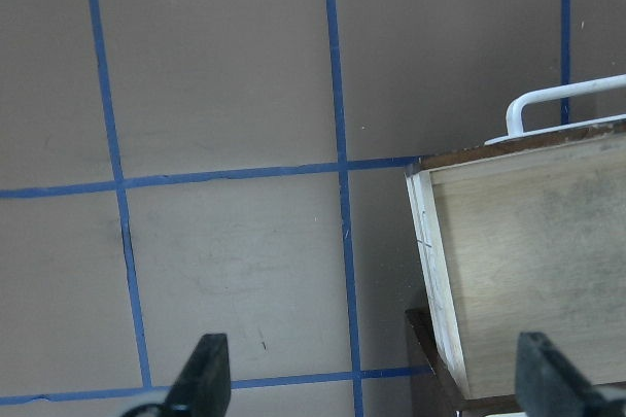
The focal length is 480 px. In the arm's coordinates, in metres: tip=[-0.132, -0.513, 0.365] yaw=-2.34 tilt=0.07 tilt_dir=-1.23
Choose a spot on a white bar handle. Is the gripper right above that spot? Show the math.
White bar handle: pixel (518, 124)
Going straight down, the gripper lands at: (345, 209)
Error right in the image ≈ 0.129 m
Error up in the image ≈ 0.081 m
Image right, in the arm's axes = (cos(yaw), sin(yaw)) = (cos(-2.34), sin(-2.34)) = (-0.696, -0.718)
Image up, in the arm's axes = (-sin(yaw), cos(yaw)) = (0.718, -0.696)
Move = error right × image right + error up × image up = 0.129 × (-0.696, -0.718) + 0.081 × (0.718, -0.696) = (-0.032, -0.149) m
Target = tip + move = (-0.132, -0.513) + (-0.032, -0.149) = (-0.164, -0.662) m
Length of the move = √((-0.032)² + (-0.149)²) = 0.152 m
Lined up (within 0.02 m)? 0.152 ≥ 0.02, so no
